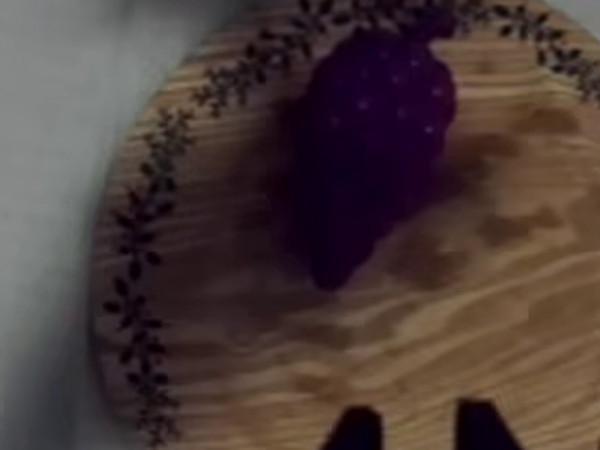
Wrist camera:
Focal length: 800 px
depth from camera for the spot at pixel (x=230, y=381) The depth is 0.360 m.
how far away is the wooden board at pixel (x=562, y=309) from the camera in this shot That's 0.380 m.
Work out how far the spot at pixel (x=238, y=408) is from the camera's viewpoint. Somewhere near 0.360 m.
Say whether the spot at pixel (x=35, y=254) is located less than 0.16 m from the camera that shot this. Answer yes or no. no
